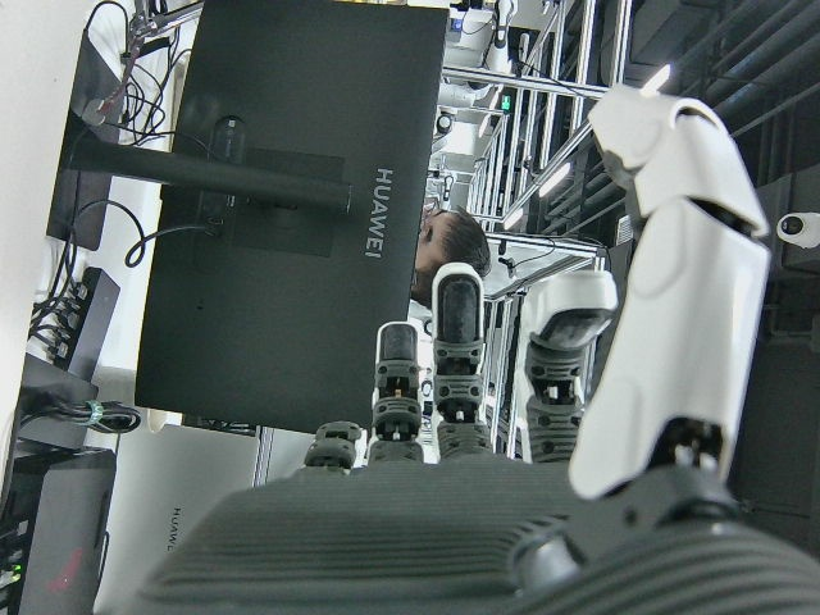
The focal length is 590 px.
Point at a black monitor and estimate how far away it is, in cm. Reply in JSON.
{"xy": [265, 310], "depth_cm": 70.0}
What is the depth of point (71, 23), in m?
0.53
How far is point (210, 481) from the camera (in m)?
0.88
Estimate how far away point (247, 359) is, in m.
0.70
